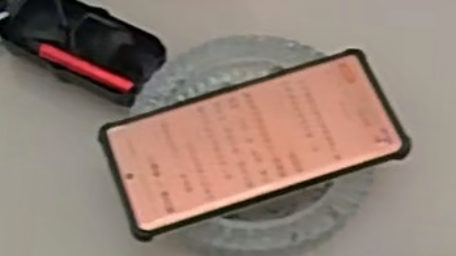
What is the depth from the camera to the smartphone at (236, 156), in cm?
52.4
